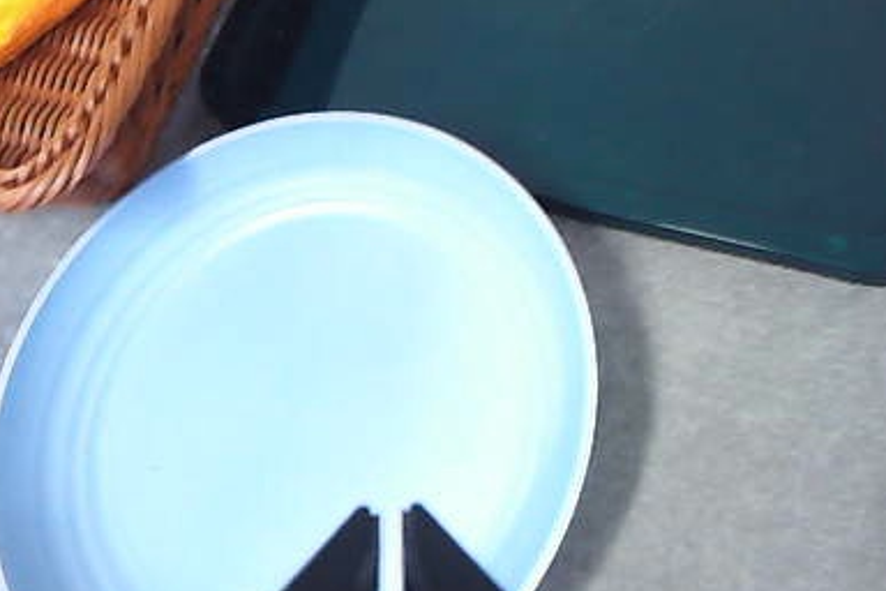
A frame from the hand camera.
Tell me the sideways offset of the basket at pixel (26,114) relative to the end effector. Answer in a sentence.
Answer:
Measured sideways from the fingers, the position of the basket at pixel (26,114) is 145 mm left.
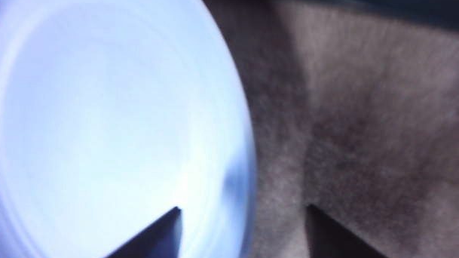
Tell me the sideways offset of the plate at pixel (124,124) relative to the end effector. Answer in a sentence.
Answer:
Measured sideways from the fingers, the position of the plate at pixel (124,124) is 53 mm left.
